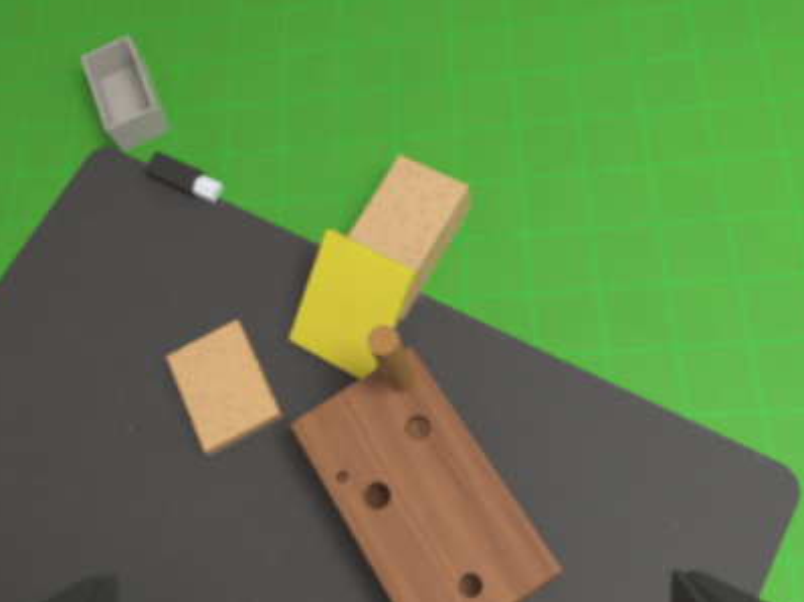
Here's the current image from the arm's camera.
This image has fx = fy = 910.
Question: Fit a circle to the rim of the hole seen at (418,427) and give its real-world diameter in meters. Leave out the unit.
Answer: 0.013

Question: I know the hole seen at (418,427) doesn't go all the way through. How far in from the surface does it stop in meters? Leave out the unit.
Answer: 0.010

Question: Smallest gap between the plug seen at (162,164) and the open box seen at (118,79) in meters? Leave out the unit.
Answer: 0.019

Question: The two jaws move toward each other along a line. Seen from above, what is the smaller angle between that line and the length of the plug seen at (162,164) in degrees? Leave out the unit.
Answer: 30

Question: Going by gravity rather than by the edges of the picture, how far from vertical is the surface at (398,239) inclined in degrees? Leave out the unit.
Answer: 90

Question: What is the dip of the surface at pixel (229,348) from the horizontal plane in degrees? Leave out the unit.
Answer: 0

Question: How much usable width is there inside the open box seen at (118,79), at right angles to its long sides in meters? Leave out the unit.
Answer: 0.032

